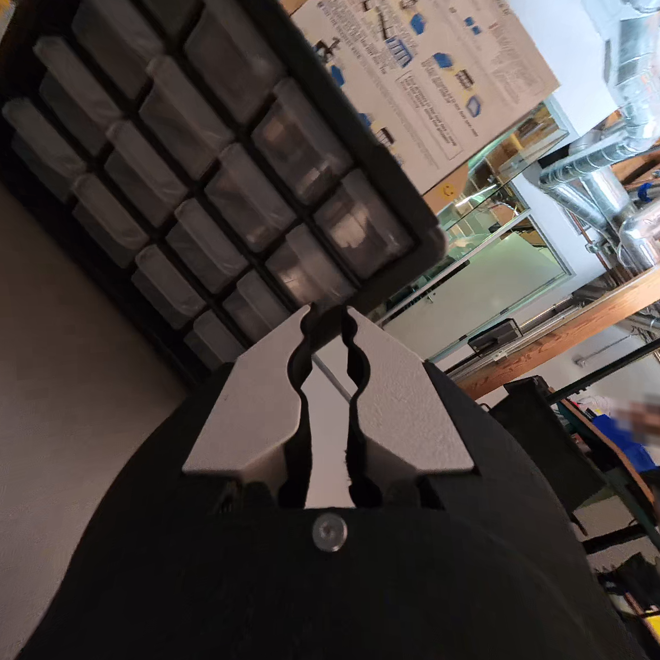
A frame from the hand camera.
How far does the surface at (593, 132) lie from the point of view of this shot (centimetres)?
250.8
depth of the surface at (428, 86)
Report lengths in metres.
0.393
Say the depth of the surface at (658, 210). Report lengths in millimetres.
2307
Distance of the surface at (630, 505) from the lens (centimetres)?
174.4
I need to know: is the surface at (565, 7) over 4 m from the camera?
no
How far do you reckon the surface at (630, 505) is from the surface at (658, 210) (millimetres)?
2280
